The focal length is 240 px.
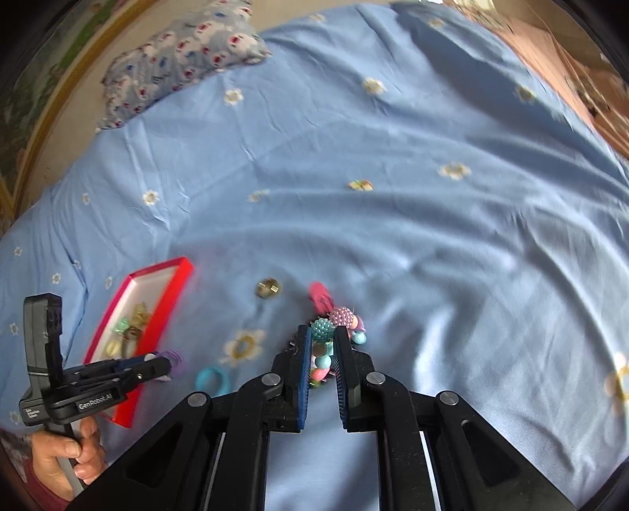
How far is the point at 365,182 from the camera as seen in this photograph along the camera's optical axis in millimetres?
315

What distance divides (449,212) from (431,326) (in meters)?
0.12

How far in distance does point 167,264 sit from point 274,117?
0.38 metres

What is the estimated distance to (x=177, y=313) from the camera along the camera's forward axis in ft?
0.97

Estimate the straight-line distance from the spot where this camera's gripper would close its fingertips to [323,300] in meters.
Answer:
0.07

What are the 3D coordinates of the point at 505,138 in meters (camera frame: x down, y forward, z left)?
(-0.228, 0.281, -0.324)

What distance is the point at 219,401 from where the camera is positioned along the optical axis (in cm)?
6.9

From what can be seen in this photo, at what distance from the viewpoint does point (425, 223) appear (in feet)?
0.70

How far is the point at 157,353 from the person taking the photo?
250mm

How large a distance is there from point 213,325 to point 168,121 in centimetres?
55.9

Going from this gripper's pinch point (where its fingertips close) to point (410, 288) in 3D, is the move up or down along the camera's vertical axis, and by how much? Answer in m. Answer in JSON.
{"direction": "up", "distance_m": 0.022}

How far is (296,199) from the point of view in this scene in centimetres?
34.1

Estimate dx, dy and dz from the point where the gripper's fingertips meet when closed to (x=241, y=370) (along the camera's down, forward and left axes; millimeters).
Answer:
(50, 59, 68)

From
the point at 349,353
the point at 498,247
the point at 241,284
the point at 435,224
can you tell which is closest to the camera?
the point at 349,353

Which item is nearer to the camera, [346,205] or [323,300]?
[323,300]

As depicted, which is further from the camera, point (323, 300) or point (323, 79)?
point (323, 79)

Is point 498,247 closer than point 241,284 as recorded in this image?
Yes

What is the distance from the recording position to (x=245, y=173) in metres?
0.47

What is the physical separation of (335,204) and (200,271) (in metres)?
0.23

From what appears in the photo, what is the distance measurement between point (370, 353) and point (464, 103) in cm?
49.3

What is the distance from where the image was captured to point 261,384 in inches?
2.89

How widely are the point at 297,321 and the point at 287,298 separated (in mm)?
32

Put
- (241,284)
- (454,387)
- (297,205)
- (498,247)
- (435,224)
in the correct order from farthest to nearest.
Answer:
1. (297,205)
2. (241,284)
3. (435,224)
4. (498,247)
5. (454,387)

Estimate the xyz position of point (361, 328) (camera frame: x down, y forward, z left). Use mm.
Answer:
(42, 167, -30)

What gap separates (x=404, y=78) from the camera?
0.37 m

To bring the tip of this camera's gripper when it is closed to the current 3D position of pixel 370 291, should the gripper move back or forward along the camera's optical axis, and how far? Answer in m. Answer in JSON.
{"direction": "forward", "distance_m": 0.066}

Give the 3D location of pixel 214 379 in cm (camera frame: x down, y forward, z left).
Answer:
(9.8, 18.8, 9.5)
